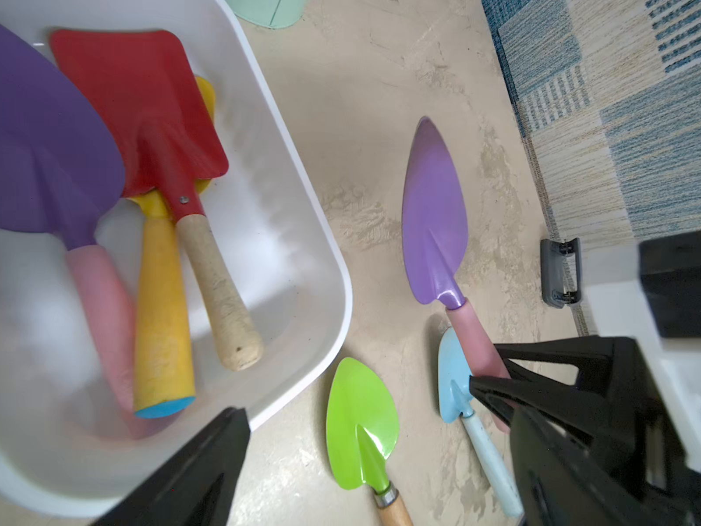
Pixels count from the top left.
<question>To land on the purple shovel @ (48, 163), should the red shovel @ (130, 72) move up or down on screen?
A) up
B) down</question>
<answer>B</answer>
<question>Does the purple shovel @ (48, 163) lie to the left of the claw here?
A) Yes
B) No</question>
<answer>A</answer>
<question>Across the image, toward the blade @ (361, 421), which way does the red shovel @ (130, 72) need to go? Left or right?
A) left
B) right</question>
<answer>B</answer>
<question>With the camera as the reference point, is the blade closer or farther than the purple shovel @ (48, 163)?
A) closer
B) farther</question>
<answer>B</answer>
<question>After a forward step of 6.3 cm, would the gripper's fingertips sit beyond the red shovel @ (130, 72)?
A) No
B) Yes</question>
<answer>A</answer>
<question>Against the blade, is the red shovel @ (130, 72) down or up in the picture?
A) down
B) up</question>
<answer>B</answer>
